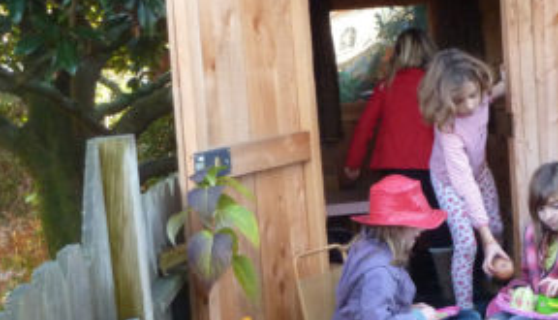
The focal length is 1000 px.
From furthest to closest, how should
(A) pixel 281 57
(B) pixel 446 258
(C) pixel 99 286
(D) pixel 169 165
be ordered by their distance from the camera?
(D) pixel 169 165 → (B) pixel 446 258 → (A) pixel 281 57 → (C) pixel 99 286

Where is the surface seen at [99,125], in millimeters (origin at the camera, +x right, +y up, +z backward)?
(-1190, 241, -6903)

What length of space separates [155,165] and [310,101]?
8.78 ft

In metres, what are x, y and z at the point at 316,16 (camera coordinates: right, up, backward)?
(0.32, 1.24, -8.62)

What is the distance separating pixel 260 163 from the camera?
167 inches

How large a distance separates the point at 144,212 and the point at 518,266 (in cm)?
310

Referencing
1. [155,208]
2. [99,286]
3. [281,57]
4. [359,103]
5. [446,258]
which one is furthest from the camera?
[359,103]

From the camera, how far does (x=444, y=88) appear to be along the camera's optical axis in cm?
459

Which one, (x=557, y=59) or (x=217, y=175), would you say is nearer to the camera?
(x=217, y=175)

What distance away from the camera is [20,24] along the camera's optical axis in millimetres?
5604

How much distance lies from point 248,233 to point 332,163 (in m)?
5.31

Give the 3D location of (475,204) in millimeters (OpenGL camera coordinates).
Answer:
(919, -211, -4652)

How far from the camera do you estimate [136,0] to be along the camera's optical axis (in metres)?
5.25

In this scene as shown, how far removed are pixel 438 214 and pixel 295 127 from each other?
87 centimetres

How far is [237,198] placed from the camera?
164 inches

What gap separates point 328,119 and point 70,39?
3807mm

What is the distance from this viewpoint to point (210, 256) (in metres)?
3.64

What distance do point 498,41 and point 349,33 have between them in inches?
52.1

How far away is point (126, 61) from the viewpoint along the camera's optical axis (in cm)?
794

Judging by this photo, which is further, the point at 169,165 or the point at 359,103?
the point at 359,103

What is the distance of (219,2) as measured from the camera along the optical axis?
159 inches

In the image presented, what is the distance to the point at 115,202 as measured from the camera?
2.90 m

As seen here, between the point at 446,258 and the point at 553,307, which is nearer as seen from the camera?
the point at 553,307
